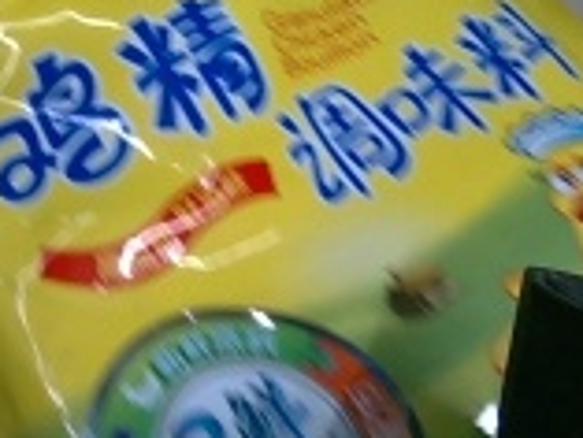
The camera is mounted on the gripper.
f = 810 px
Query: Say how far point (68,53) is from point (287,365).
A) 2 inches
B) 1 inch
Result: A) 2 inches
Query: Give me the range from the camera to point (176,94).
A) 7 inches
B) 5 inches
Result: B) 5 inches
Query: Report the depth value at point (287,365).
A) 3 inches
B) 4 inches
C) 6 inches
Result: B) 4 inches
